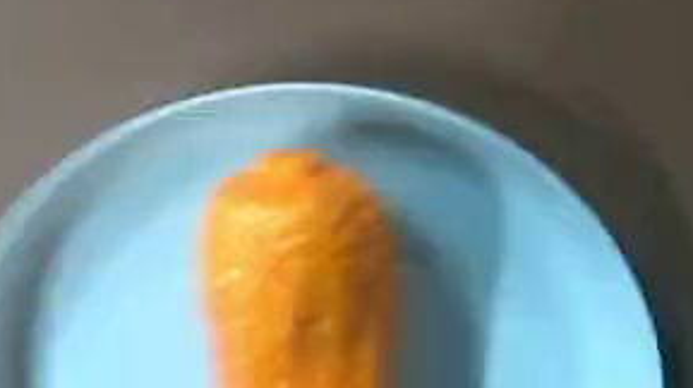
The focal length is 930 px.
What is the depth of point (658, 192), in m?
0.246
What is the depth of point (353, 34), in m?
0.241
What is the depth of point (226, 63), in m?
0.246
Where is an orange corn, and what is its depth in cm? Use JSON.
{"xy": [298, 233], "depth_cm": 20.8}
